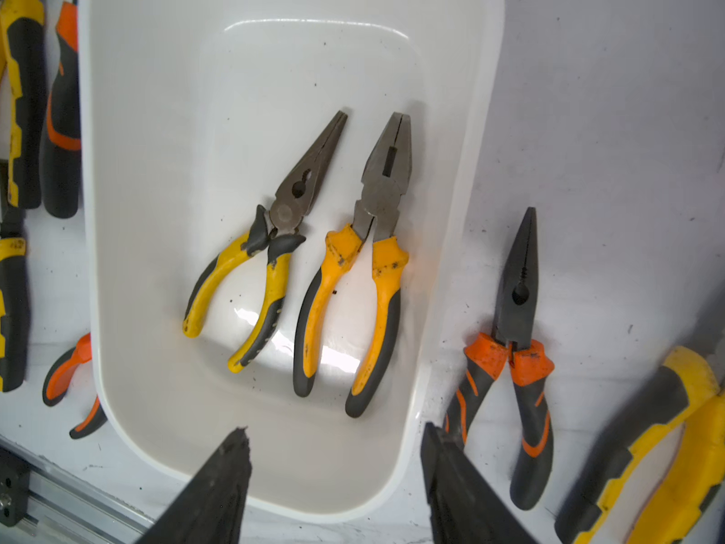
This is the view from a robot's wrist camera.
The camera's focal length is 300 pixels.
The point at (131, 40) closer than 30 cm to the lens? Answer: Yes
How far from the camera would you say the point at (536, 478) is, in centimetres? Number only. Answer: 18.0
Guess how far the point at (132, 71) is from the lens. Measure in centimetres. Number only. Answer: 13.5
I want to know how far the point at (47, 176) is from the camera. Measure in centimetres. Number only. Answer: 18.4
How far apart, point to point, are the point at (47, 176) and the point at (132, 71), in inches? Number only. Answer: 4.5
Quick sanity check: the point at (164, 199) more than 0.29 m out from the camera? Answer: No
